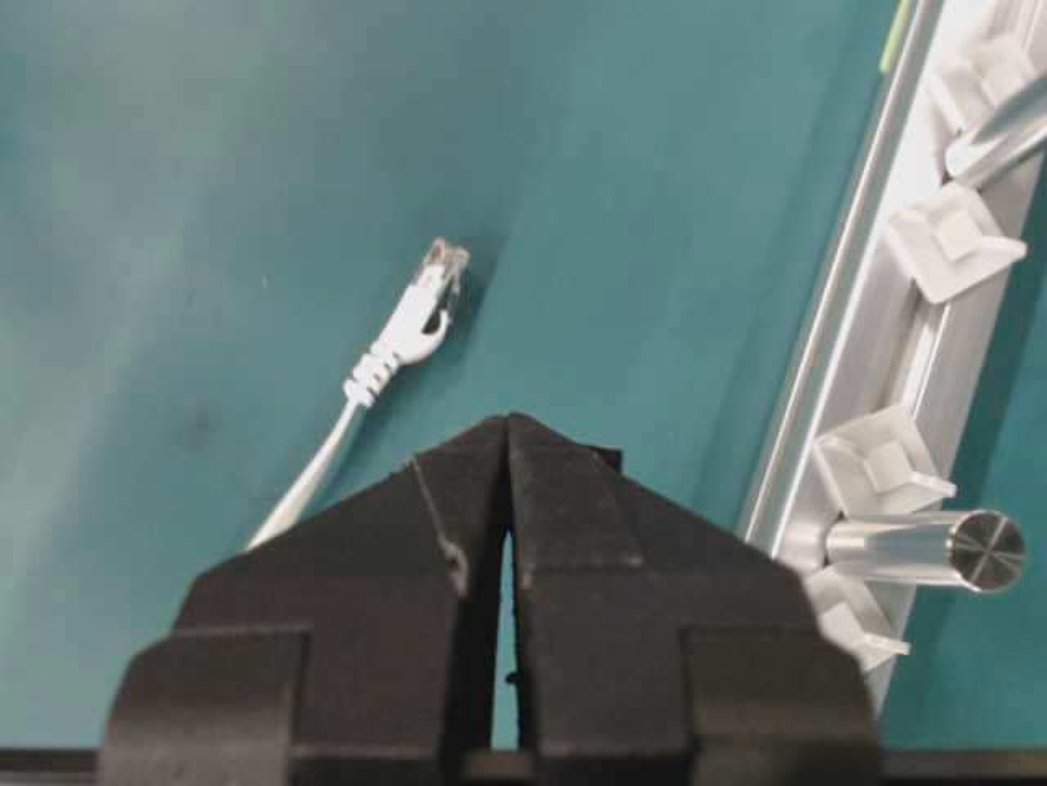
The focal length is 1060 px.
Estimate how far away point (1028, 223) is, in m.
0.247
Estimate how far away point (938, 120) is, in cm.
21.6
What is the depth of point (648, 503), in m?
0.106
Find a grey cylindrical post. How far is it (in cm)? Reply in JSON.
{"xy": [972, 549], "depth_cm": 15.0}
